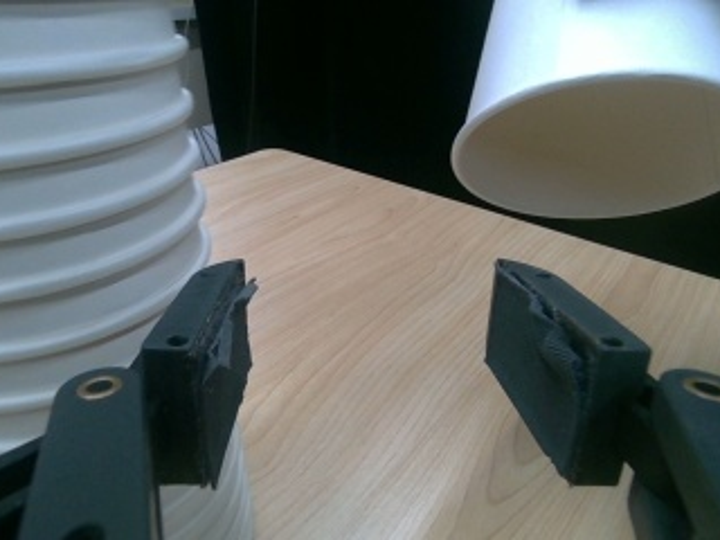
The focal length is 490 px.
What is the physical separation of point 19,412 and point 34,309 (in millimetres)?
27

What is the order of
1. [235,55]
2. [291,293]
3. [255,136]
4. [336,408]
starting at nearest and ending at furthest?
[336,408] → [291,293] → [235,55] → [255,136]

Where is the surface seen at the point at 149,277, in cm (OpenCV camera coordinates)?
(-5.0, 0.2, 11.3)

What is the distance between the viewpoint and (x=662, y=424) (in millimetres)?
66

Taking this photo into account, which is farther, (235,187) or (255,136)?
(255,136)

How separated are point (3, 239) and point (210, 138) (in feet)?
5.792

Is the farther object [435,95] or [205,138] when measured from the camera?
[205,138]

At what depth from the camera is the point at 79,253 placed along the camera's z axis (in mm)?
98

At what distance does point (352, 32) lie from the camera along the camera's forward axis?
1.304 m

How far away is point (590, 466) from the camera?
0.078m

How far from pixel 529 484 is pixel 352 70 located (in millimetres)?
1309

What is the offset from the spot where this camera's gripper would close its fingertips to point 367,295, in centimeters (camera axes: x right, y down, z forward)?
(0.5, 1.2, 25.4)

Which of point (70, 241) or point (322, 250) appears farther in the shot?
point (322, 250)

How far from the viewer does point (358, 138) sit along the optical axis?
4.757 feet

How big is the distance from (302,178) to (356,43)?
2.959 feet

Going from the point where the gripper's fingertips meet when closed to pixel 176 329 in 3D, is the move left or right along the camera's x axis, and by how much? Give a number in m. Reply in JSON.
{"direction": "left", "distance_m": 0.028}

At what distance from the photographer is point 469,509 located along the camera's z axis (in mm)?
226

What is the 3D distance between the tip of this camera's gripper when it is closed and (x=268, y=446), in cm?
16.4

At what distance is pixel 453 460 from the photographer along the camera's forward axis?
24.7 centimetres

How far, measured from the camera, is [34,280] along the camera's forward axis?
0.094 meters

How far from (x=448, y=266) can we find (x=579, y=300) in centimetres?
32.4

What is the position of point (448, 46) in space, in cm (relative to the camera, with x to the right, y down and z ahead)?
(19.7, -50.3, 111.5)

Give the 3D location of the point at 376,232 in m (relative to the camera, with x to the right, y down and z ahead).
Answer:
(0.014, -0.034, 0.453)

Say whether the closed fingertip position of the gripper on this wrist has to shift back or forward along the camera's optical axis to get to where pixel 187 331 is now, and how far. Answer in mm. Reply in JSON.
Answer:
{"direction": "back", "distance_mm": 41}

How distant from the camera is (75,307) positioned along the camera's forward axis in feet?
0.333

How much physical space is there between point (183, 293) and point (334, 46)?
1.439 meters

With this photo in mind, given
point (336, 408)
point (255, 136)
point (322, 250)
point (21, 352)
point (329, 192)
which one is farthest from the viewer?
point (255, 136)
